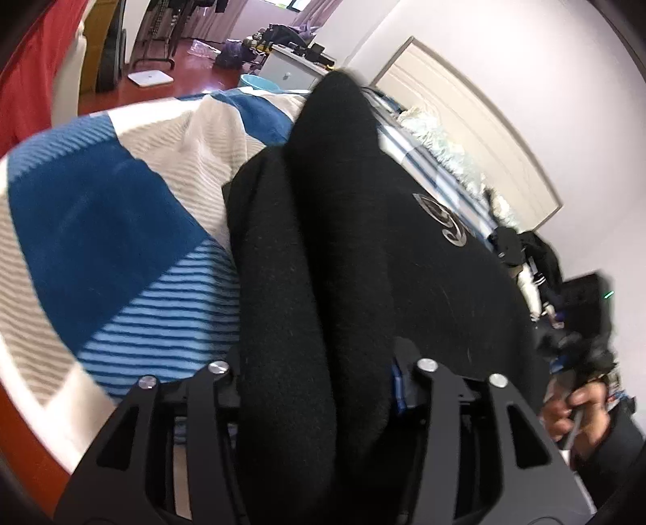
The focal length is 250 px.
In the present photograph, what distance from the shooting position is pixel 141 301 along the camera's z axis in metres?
0.109

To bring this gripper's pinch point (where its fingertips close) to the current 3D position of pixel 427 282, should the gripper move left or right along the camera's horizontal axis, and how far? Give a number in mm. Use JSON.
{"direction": "right", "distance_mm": 64}

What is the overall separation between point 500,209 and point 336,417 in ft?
5.720

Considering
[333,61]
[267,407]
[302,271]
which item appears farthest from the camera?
[333,61]

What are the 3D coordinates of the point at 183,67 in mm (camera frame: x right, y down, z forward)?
(-1165, -1617, 1364)

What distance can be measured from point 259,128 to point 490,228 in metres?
1.177

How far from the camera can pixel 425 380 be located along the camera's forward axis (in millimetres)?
70

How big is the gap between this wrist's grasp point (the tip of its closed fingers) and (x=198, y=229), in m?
0.102

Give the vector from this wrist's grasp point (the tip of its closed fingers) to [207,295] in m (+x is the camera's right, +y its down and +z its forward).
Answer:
(-0.066, -0.015, 0.003)

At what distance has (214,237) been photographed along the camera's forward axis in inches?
6.17

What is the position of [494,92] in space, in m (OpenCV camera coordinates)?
(1.191, -1.171, 1.118)

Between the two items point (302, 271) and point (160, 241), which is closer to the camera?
point (302, 271)

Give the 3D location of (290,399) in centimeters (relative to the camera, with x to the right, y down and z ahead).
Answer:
(-0.9, 3.9, 6.2)

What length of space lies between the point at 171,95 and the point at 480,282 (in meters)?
1.745

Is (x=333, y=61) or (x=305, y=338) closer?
(x=305, y=338)

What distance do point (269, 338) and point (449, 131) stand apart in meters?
1.858

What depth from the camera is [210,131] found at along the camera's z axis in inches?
8.44

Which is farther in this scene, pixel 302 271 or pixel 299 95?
pixel 299 95

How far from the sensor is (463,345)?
13.0 centimetres

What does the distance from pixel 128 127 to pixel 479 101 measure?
1890 mm

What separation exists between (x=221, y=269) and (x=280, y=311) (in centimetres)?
8.6

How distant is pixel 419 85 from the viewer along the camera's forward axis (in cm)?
131.0

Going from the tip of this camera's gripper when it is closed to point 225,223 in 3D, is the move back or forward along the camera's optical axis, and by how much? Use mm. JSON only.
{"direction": "forward", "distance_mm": 39}

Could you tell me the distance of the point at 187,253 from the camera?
138 mm

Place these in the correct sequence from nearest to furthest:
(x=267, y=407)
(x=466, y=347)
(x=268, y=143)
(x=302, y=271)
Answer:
(x=267, y=407)
(x=302, y=271)
(x=466, y=347)
(x=268, y=143)

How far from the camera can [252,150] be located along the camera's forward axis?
24.7cm

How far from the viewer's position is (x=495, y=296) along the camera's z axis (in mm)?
155
